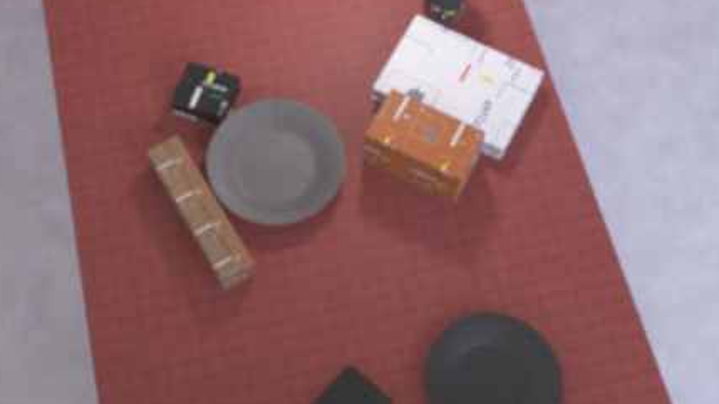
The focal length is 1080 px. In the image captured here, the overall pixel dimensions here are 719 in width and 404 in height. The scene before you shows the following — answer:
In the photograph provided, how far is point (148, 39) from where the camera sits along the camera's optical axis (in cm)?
146.9

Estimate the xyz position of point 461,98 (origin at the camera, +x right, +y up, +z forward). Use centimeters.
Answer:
(13.3, 13.6, 140.9)

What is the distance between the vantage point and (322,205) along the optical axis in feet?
4.45

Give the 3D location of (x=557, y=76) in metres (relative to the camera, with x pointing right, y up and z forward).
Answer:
(0.413, 0.263, 2.262)

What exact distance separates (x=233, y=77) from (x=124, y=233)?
244 millimetres

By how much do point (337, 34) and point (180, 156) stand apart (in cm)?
28.8

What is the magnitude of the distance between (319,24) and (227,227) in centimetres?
33.6

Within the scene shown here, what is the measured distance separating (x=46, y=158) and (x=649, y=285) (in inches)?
47.63

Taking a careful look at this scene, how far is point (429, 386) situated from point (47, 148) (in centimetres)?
118.5

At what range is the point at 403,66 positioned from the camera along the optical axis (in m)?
1.43

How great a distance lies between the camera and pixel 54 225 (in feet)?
6.92

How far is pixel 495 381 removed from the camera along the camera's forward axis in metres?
1.30

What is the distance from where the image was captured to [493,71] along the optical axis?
1426 mm

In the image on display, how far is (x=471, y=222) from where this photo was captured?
1.38 m

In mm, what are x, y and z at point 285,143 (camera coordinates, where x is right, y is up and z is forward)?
(-96, 77, 1409)

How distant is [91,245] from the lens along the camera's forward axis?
1.35 meters

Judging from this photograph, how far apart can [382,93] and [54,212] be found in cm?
96.0

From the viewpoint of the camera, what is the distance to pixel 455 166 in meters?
1.32
